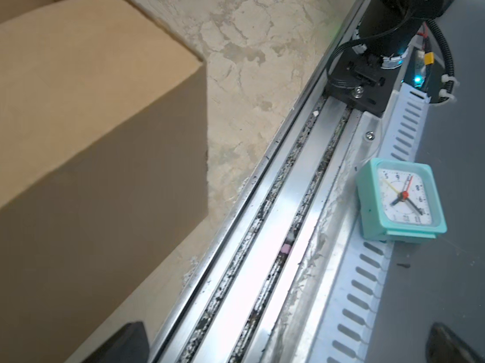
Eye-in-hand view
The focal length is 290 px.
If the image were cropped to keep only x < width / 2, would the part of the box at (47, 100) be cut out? no
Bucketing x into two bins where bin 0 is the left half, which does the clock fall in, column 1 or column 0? column 1
